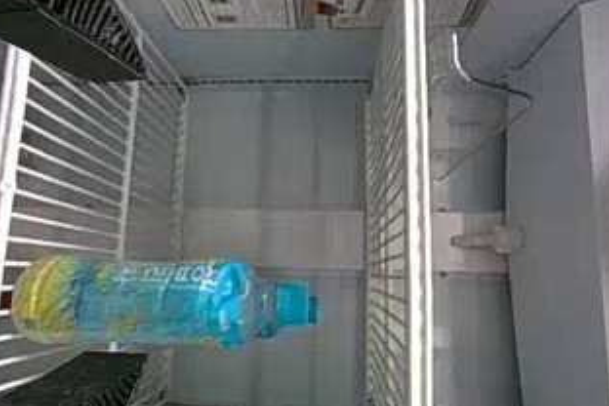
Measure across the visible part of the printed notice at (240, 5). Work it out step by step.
Actual size ≈ 13.9 cm
Opposite edges: (164, 5), (293, 5)
Apparent size = 293 - 164 = 129 px
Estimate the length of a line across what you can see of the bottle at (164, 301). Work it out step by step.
Actual size ≈ 5.6 cm
Opposite edges: (164, 343), (165, 263)
Apparent size = sqrt((165 - 164)^2 + (343 - 263)^2) = 80 px
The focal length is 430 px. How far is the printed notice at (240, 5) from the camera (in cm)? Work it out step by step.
Depth = focal length * actual size / apparent size = 430 * 13.9 / 129 = 46.3 cm
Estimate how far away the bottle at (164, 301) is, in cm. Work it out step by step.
Depth = focal length * actual size / apparent size = 430 * 5.6 / 80 = 30.1 cm
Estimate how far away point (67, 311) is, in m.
0.291
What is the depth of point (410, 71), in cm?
28.0
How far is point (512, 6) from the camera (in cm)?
43.9
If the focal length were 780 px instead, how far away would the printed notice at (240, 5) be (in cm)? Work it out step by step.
Depth = focal length * actual size / apparent size = 780 * 13.9 / 129 = 84.0 cm
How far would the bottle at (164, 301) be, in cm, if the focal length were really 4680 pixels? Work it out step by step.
Depth = focal length * actual size / apparent size = 4680 * 5.6 / 80 = 327.6 cm
